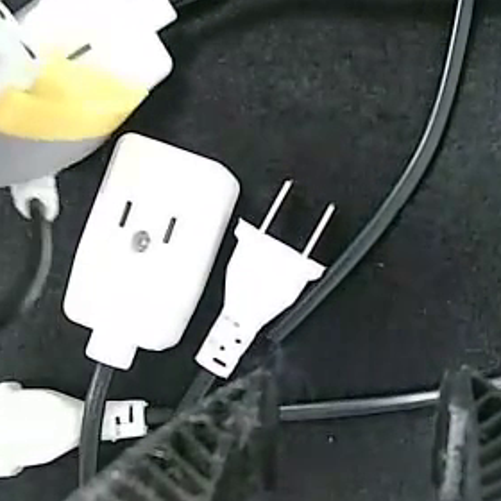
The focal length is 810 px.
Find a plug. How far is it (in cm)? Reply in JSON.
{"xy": [265, 278], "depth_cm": 20.2}
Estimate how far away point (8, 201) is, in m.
0.220
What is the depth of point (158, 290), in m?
0.199
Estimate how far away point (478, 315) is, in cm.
20.5
